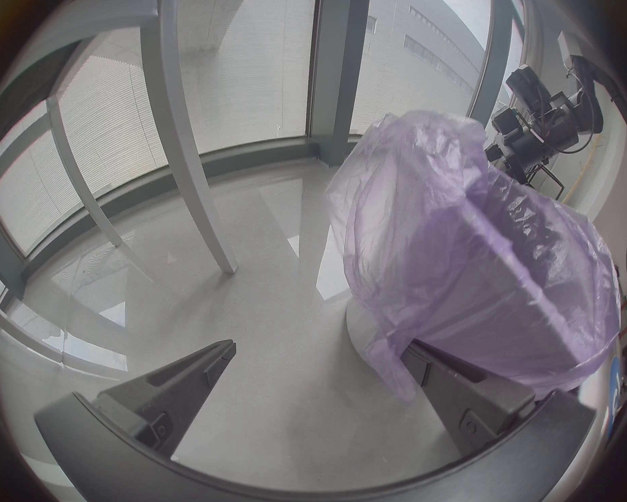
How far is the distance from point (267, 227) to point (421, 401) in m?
0.42

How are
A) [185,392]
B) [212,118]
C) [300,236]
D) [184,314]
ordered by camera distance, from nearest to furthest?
[185,392], [184,314], [300,236], [212,118]

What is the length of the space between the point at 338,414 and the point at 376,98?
1006 millimetres

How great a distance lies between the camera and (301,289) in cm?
28.9

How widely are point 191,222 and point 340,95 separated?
1.726 ft

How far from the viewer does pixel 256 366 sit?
0.21 meters

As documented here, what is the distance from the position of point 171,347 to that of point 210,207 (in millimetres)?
217

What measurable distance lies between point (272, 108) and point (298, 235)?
1.540 feet

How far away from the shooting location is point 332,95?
415mm

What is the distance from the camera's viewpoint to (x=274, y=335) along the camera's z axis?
23.7 centimetres

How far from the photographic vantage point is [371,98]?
589mm

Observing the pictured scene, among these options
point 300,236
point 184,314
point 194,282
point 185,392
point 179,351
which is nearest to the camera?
point 185,392

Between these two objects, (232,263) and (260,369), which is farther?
(232,263)

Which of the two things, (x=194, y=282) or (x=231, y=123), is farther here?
(x=231, y=123)

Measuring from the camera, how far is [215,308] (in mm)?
248

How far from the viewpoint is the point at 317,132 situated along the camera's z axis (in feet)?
1.79

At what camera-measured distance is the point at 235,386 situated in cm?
18.5

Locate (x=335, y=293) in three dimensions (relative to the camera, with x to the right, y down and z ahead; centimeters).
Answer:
(3.7, 7.1, 29.0)

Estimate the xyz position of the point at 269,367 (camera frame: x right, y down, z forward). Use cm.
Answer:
(-6.0, 15.9, 20.8)

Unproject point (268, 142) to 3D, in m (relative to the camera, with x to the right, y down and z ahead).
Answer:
(-0.155, -0.375, 0.540)

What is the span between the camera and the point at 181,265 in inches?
11.27

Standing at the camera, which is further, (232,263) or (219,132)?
(219,132)

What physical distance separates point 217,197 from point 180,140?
32.6 centimetres
